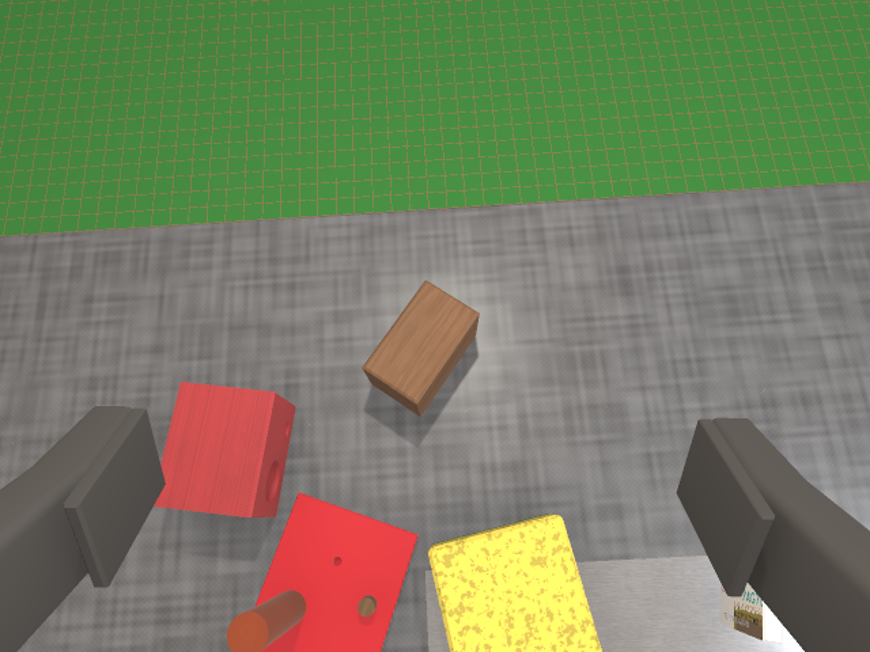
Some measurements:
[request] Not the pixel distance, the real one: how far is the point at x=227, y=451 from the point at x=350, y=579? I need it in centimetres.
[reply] 9
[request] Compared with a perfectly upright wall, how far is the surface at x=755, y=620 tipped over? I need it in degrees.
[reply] 0
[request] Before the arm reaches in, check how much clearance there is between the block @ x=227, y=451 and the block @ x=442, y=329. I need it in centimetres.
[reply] 5
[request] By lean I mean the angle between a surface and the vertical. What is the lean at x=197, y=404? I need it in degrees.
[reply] 90
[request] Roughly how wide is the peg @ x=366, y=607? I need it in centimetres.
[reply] 1
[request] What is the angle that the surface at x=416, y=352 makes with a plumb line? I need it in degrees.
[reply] 90
